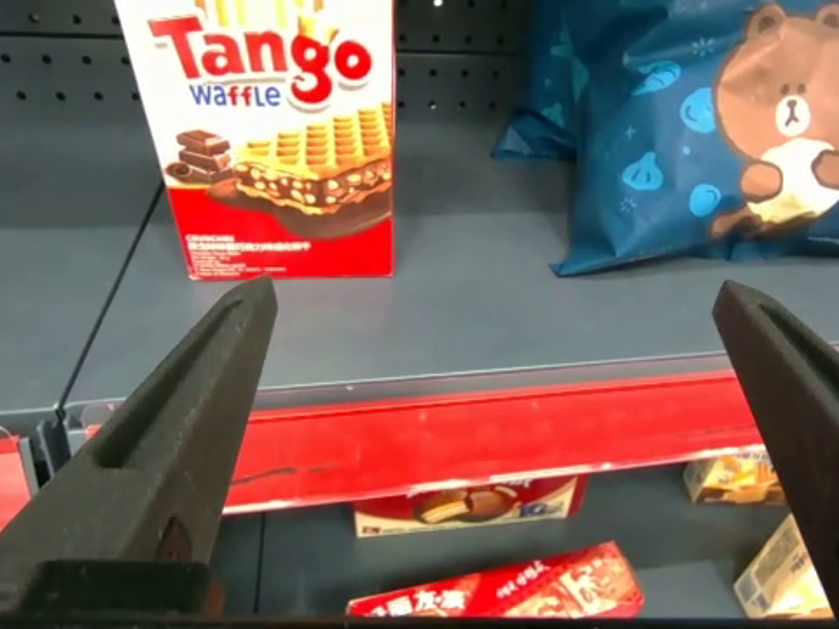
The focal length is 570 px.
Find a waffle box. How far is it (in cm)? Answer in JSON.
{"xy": [264, 72], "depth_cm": 21.6}
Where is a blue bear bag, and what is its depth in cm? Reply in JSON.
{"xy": [738, 168], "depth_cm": 26.2}
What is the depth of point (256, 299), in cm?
11.0
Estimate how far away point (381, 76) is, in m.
0.22
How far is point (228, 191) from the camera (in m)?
0.24
